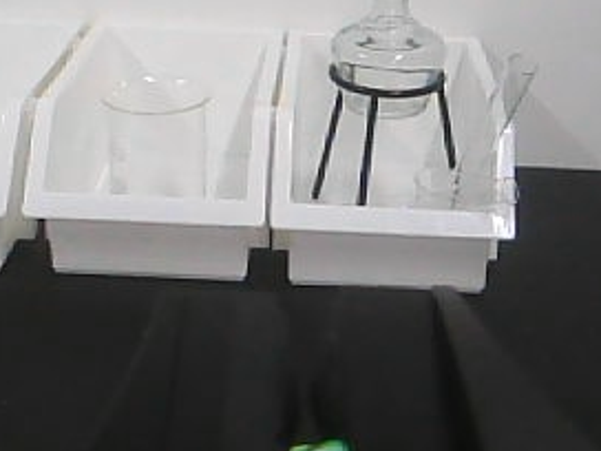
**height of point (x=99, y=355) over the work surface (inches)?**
0.0 inches

